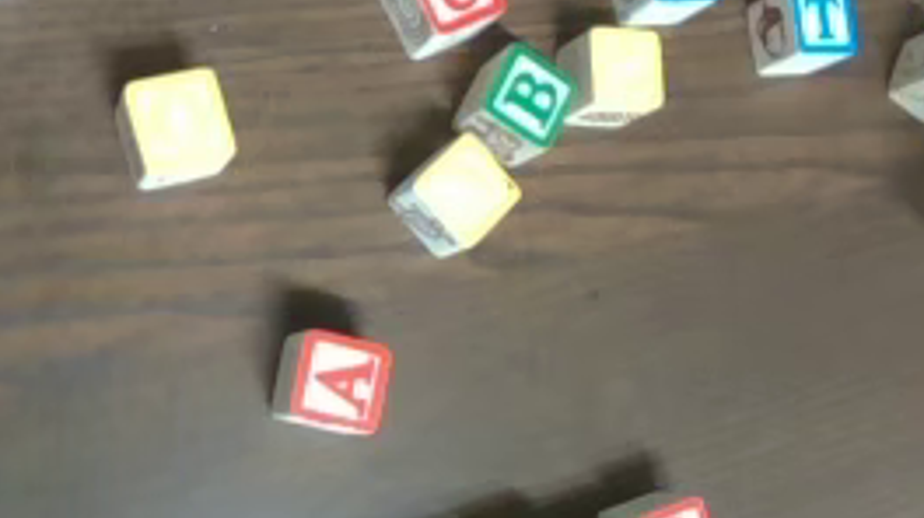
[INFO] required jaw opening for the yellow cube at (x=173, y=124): 3.3 cm.
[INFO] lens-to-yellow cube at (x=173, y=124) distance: 36.4 cm.
